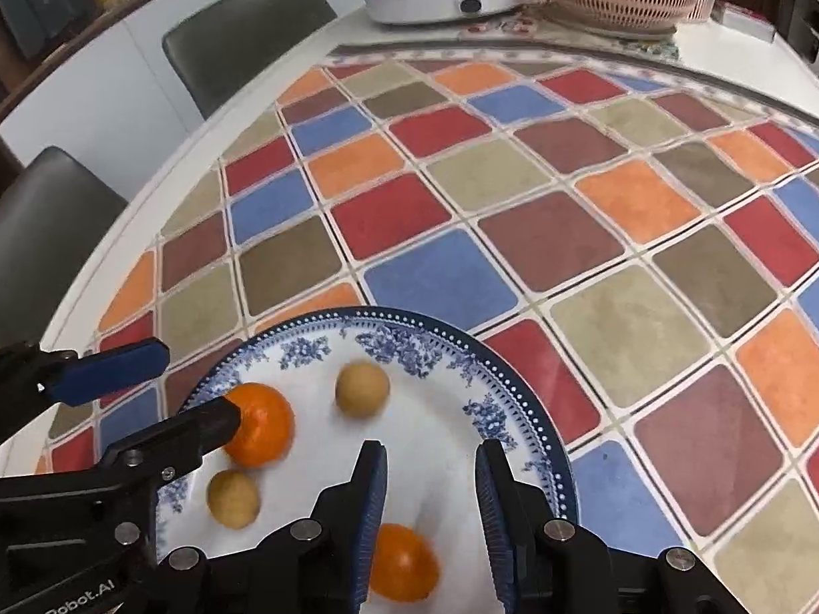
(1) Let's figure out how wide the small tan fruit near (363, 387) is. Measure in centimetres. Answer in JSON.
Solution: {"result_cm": 2.5}
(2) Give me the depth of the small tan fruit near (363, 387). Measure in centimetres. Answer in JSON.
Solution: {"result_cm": 18.1}
